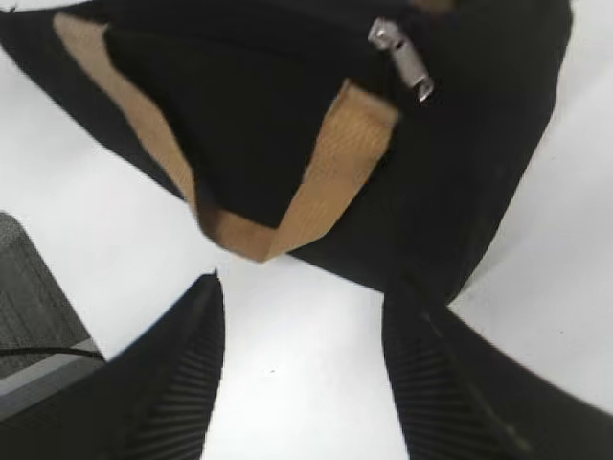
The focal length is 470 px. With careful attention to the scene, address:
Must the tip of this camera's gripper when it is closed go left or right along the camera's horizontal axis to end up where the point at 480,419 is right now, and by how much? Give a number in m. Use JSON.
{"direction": "right", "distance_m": 0.024}

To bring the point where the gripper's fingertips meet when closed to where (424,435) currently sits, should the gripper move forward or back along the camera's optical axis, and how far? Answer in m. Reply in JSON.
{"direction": "back", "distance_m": 0.032}

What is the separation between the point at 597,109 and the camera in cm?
30.6

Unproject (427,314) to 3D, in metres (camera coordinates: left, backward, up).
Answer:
(-0.024, -0.095, -0.021)

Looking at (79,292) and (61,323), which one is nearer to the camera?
(79,292)

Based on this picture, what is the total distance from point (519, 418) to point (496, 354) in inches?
0.81

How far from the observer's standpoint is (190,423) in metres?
0.09

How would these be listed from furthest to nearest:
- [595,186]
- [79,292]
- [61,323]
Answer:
[61,323] → [79,292] → [595,186]

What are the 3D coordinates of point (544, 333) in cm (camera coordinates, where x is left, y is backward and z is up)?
(-14.5, -29.1, -7.4)

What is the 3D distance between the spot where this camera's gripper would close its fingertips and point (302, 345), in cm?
21.7

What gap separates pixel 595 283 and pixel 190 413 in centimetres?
27.9

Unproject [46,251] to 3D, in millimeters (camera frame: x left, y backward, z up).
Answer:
(217, -393, -32)

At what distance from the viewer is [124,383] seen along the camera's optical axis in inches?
2.84

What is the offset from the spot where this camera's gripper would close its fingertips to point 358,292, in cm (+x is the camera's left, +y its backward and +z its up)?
(-3.6, -20.3, -3.0)

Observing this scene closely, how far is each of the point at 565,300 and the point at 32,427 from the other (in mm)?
301

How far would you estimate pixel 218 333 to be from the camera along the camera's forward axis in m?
0.11

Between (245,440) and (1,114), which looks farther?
(1,114)

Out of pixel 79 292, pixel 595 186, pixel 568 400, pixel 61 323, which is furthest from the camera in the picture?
pixel 61 323

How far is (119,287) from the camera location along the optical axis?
1.214 feet

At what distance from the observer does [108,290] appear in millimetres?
372

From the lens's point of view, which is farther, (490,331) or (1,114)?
(1,114)

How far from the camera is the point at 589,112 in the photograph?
30.6cm

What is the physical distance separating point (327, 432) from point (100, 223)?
23.8cm

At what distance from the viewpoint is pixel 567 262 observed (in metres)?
0.29

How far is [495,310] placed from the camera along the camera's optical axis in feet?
0.98

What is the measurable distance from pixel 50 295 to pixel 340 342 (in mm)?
1101
